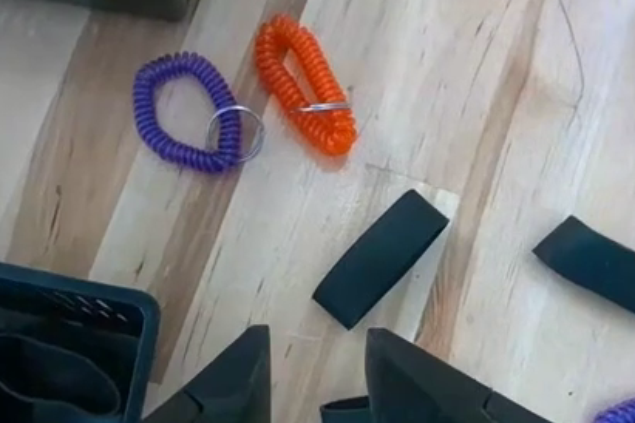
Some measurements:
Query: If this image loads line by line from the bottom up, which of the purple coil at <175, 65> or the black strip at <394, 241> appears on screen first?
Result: the black strip
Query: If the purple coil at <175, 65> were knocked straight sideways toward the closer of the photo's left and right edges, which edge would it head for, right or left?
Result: left
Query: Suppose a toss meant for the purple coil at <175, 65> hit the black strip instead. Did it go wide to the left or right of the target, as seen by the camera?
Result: right
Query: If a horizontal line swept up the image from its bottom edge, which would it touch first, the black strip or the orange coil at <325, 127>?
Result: the black strip
